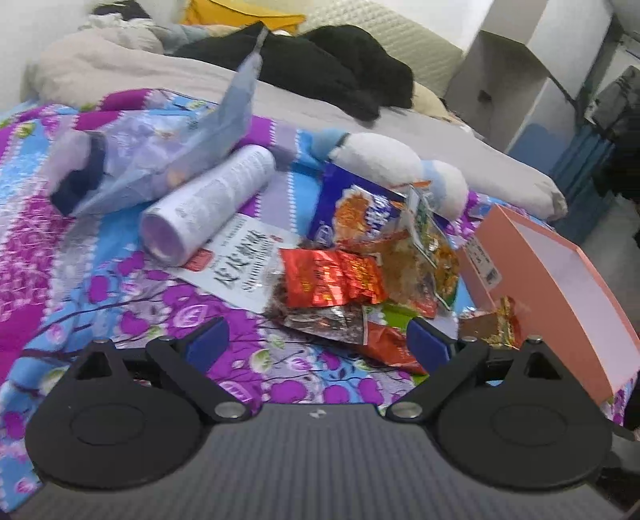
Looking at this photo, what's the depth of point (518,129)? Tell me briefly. Estimated at 162.4 cm.
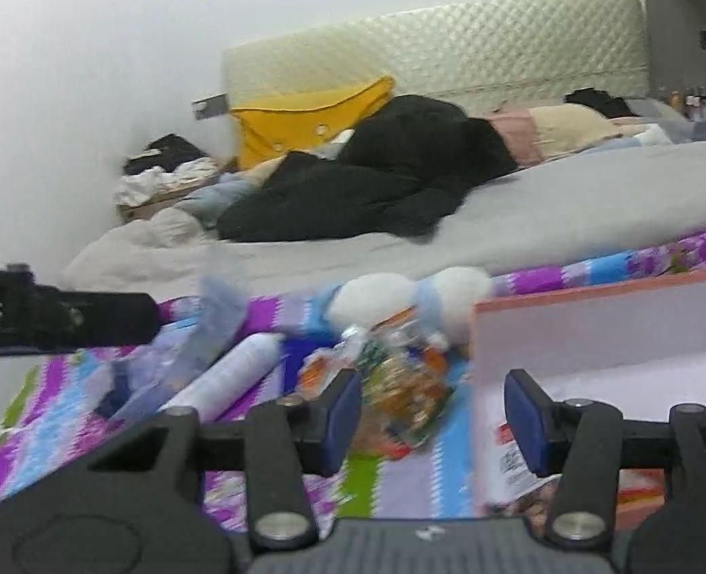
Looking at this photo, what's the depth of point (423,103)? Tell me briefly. Estimated at 110.0 cm.
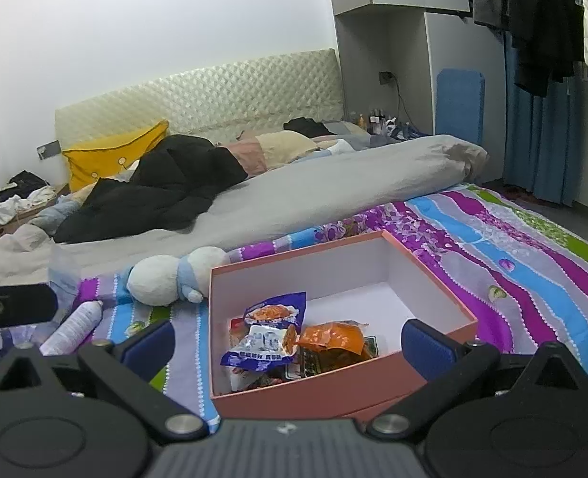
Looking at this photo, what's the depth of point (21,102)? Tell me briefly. Estimated at 163.9 cm.
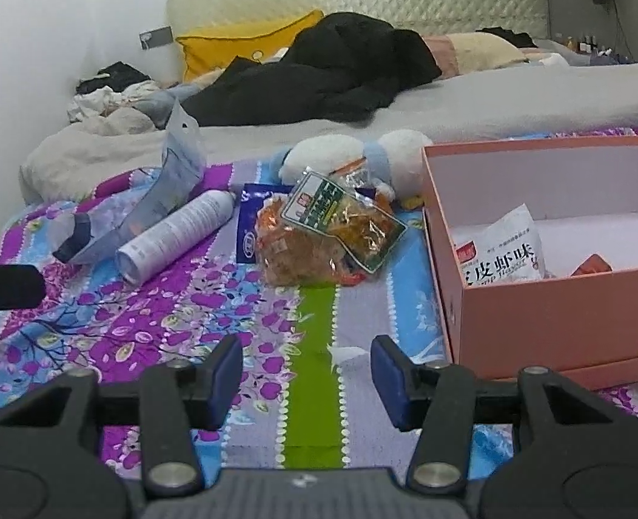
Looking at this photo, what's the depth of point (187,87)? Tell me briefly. Estimated at 122.0 cm.
